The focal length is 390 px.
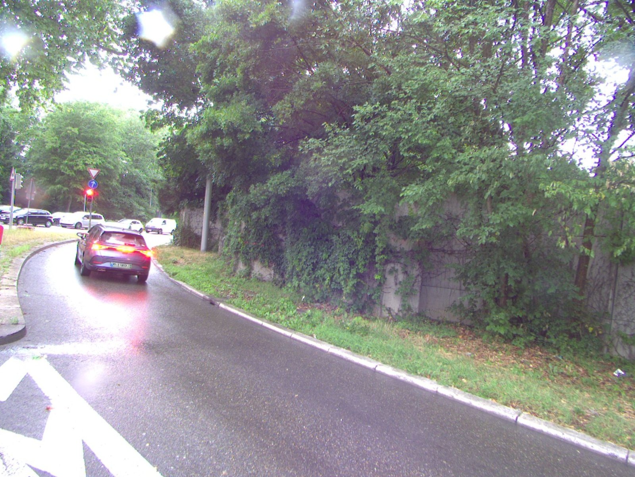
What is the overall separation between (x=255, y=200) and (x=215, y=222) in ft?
53.2

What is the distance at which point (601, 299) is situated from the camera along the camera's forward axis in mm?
7706

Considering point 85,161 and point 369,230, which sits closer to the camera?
point 369,230

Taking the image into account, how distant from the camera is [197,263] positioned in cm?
1678

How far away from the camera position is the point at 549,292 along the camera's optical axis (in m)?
7.44

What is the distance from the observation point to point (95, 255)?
10.2m

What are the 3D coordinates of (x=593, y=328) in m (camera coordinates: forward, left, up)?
(7.35, -5.16, -1.63)

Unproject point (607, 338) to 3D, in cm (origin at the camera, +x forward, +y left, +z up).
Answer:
(736, -544, -180)

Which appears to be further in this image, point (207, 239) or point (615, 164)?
point (207, 239)

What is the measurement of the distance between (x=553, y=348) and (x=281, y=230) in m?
8.50

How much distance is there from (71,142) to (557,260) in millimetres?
60684

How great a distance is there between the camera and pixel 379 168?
9025mm

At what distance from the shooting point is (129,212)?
66.4 metres

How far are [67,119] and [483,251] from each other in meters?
61.7

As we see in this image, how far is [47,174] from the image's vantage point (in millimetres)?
53582

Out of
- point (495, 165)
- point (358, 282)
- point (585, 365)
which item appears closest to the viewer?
point (495, 165)

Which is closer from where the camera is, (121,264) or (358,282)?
(358,282)

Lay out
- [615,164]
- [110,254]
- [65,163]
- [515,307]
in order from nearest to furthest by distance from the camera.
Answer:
[615,164] < [515,307] < [110,254] < [65,163]

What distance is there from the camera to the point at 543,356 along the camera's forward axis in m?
6.88

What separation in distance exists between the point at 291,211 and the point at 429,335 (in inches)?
166

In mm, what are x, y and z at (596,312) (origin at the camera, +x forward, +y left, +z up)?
(7816, -5542, -1415)

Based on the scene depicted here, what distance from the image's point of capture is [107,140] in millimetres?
55800

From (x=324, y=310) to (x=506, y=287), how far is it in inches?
155
